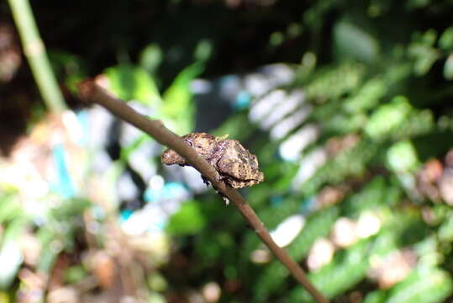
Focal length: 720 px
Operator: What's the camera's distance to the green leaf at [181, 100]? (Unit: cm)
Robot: 74.6cm.
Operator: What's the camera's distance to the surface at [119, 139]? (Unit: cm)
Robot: 85.5cm.
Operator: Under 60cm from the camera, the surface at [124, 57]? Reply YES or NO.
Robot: NO.
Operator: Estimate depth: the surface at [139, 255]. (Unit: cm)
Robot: 78.1cm.
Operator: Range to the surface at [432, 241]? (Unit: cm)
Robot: 60.9cm.
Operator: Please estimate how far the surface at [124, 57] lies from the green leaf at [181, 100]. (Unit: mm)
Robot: 267mm.
